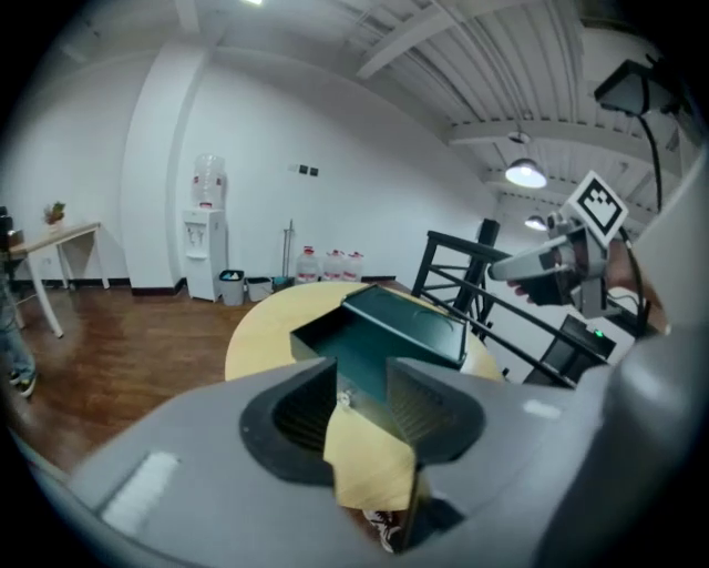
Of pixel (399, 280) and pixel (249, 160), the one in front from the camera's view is pixel (249, 160).
